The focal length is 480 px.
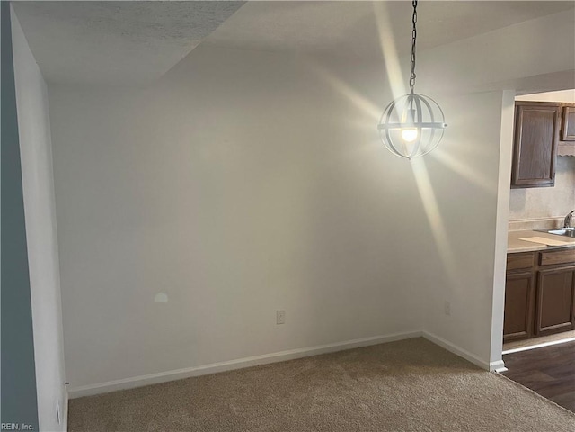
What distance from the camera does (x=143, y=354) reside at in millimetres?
3537

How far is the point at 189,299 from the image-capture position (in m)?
3.62

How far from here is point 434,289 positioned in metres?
4.30

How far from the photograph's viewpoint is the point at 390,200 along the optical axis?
4191mm

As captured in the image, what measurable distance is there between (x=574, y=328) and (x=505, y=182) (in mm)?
1930

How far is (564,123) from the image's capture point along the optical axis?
4.39m

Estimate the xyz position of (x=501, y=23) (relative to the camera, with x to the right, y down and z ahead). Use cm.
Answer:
(134, -120, 298)

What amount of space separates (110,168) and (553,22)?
9.62 ft

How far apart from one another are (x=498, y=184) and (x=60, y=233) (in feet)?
10.3

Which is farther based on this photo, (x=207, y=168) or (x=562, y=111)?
(x=562, y=111)

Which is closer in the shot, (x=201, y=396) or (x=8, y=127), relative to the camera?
(x=8, y=127)

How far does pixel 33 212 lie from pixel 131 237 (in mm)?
1649

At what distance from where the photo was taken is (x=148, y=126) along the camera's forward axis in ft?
11.0

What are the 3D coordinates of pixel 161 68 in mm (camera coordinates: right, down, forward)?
(-695, -809, 2617)

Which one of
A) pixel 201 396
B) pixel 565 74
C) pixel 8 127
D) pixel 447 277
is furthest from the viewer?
pixel 447 277

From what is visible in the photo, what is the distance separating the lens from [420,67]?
3822mm

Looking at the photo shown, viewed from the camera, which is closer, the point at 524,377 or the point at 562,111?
the point at 524,377

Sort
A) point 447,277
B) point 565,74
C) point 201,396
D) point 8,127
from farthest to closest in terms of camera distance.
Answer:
point 447,277 > point 201,396 > point 565,74 > point 8,127

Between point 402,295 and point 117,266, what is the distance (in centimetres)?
250

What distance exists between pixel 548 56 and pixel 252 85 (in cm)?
197

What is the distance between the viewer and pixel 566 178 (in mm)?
5094

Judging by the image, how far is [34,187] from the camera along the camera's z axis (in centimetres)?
190

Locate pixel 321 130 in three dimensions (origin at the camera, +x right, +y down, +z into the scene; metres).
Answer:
(0.27, -0.69, 3.85)
